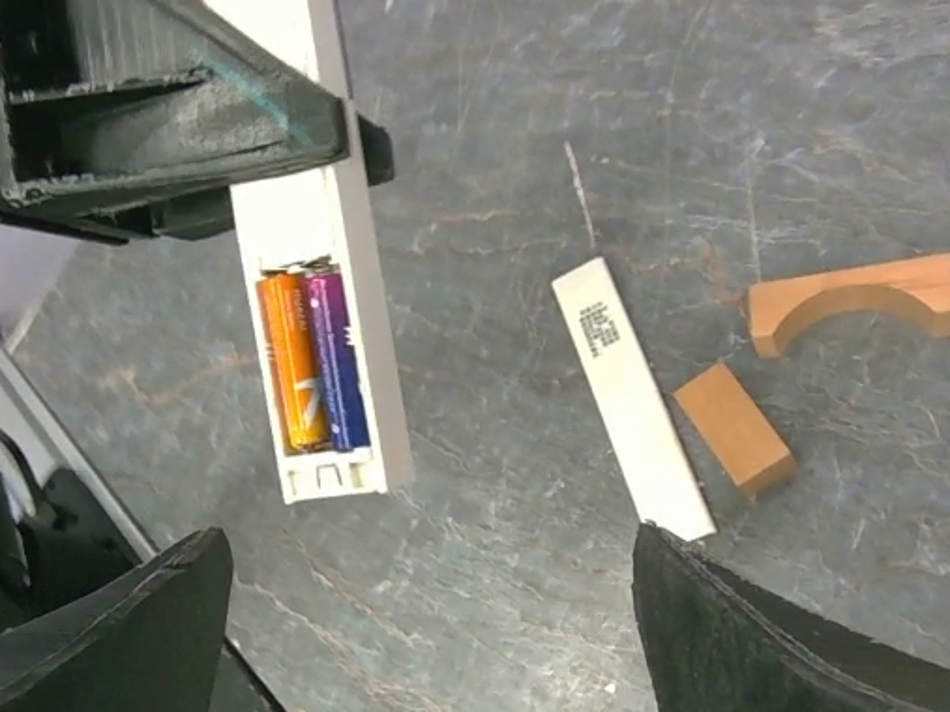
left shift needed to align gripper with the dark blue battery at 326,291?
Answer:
yes
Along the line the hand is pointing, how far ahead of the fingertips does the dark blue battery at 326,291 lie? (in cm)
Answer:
7.2 centimeters
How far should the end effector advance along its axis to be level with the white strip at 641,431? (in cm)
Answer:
16.2 centimeters
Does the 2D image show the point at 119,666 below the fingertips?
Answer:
yes
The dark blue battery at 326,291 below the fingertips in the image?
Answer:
no
